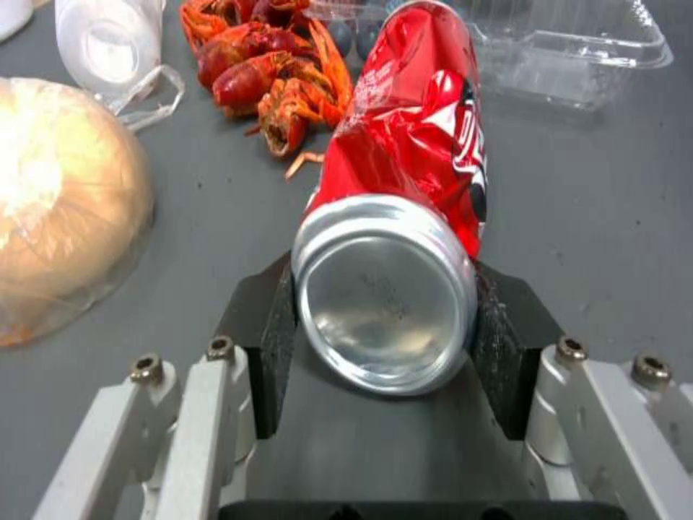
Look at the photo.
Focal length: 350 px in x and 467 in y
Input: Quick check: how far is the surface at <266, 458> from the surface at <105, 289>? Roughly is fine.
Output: approximately 0.10 m
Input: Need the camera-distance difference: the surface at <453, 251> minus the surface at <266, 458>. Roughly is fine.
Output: approximately -0.02 m
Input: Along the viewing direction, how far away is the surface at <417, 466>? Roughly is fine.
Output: approximately 0.11 m
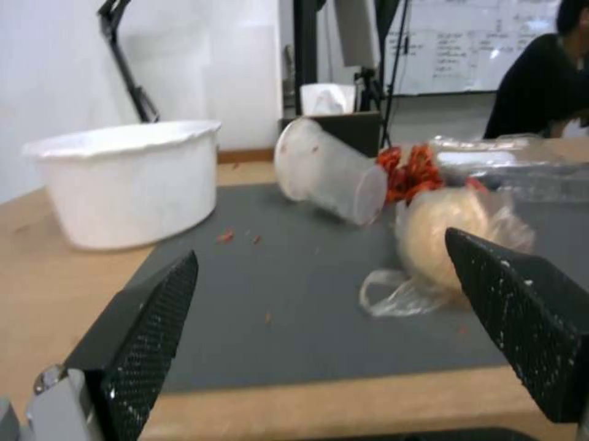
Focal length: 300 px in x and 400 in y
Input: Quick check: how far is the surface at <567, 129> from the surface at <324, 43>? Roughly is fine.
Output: approximately 1.60 m
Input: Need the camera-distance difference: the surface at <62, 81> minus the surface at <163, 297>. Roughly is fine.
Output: approximately 0.60 m
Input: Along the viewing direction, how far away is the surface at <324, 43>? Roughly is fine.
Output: approximately 2.36 m
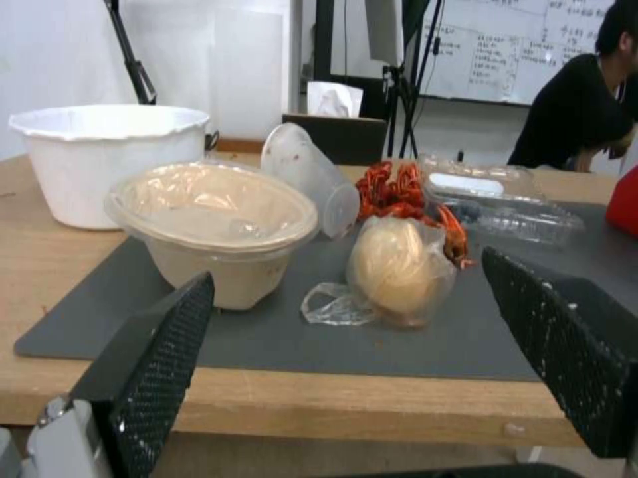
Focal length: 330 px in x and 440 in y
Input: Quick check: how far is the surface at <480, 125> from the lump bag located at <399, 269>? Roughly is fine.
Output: approximately 2.86 m
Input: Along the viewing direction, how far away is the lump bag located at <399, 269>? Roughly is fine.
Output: approximately 0.27 m
